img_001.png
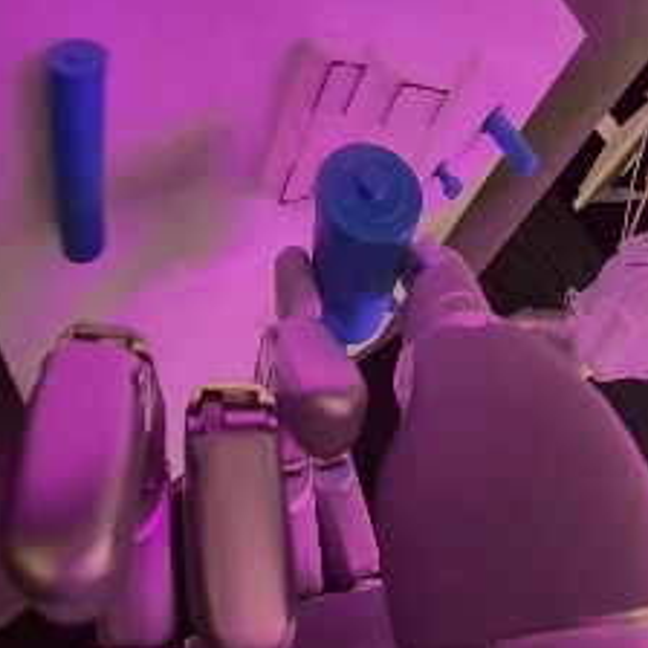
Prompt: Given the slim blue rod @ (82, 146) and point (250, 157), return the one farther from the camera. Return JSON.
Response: {"result": "point (250, 157)"}

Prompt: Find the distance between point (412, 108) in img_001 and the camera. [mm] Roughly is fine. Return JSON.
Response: {"result_mm": 157}

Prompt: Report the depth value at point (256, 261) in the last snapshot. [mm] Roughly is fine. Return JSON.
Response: {"result_mm": 204}

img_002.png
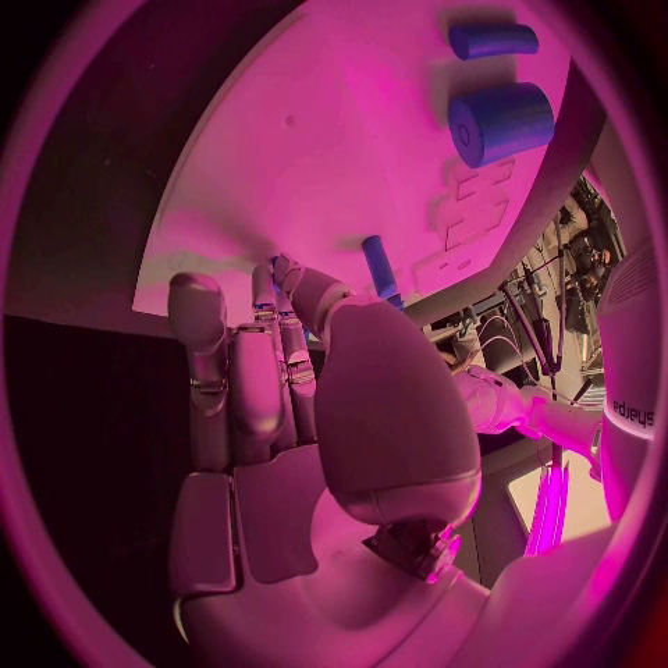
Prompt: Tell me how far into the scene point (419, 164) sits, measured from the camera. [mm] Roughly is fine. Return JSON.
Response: {"result_mm": 99}

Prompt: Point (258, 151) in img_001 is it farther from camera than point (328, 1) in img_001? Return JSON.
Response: {"result": true}

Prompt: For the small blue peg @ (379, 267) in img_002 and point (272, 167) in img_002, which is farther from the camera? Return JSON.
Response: {"result": "small blue peg @ (379, 267) in img_002"}

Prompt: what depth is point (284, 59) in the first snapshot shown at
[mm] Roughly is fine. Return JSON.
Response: {"result_mm": 124}

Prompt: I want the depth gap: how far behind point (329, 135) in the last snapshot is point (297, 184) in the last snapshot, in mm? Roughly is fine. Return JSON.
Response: {"result_mm": 22}

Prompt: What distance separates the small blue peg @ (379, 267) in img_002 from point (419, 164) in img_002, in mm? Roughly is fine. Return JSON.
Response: {"result_mm": 67}

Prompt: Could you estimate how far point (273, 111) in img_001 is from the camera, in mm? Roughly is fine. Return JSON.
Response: {"result_mm": 139}

